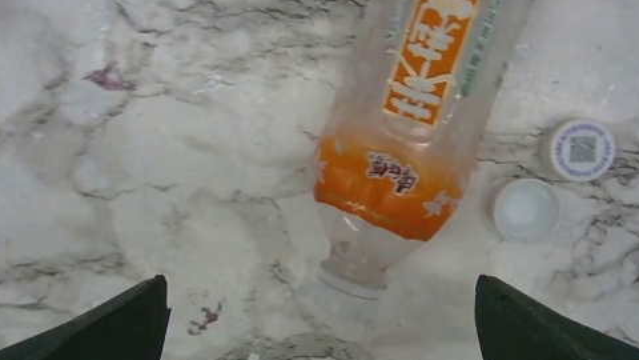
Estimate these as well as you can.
### If I push the white bottle cap @ x=579, y=152 from its left side, will it move away from the centre or toward the centre of the photo?
away from the centre

### If I poke the slim bottle @ x=446, y=12 on its left side, will it slide toward the centre of the photo?
no

### Which of the slim bottle @ x=446, y=12 or the white bottle cap @ x=579, y=152 would come nearer the other if slid rightward in the camera's view?
the slim bottle

